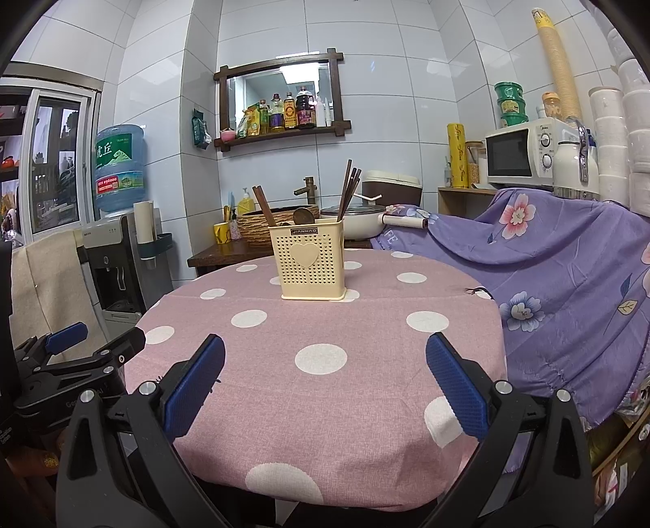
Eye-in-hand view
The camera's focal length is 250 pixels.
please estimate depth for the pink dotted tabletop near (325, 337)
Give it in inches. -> That's 14.6 in.
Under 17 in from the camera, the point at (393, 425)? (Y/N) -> Y.
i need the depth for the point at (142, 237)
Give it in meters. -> Maybe 0.799 m.
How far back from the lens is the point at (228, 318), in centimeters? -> It's 44.8 cm away.
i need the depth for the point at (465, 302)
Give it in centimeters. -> 41.5 cm or so.
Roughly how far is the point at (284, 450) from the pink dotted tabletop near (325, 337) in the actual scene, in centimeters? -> Around 20.2 cm.
